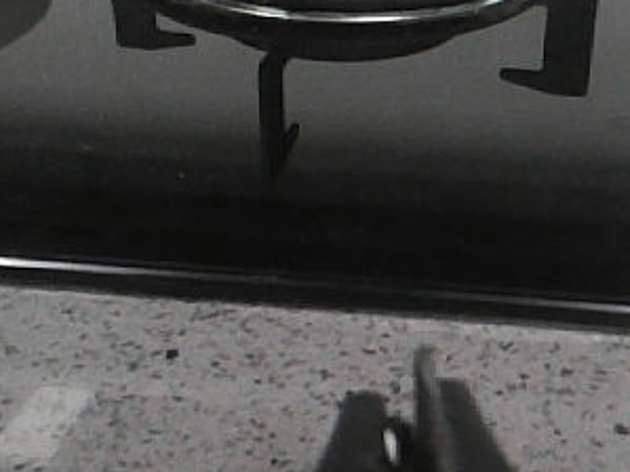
- Depth-wise, the spot at <430, 306> or the spot at <586, 449>: which comes first?
- The spot at <586, 449>
- Please report the distance between the lens and the spot at <435, 256>.
- 0.240 m
- The spot at <218, 466> is how far from the camera?
- 0.194 m
- Which one is more distant from the lens: the spot at <106, 194> or the spot at <43, 422>?
- The spot at <106, 194>
